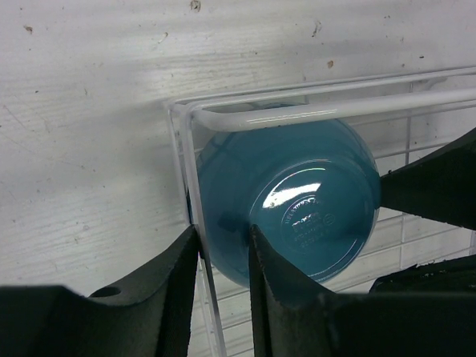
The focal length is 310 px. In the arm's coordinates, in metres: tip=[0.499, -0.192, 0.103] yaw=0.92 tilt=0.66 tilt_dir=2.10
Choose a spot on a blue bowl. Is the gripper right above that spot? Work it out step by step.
Blue bowl: pixel (302, 182)
Where the gripper would land: (214, 237)
Offset right in the picture: about 0.040 m
Offset up in the picture: about 0.030 m
Picture right, in the arm's axes = (cos(yaw), sin(yaw)) = (cos(0.92), sin(0.92)) = (0.606, 0.796)
Picture up, in the arm's axes = (-sin(yaw), cos(yaw)) = (-0.796, 0.606)
Move = offset right * picture right + offset up * picture up = 0.040 * (0.606, 0.796) + 0.030 * (-0.796, 0.606) = (0.000, 0.050) m
New position = tip + move = (0.499, -0.192) + (0.000, 0.050) = (0.499, -0.142) m
Length of the move = sqrt(0.000^2 + 0.050^2) = 0.050 m
Lined up (within 0.02 m)? 0.050 >= 0.02, so no
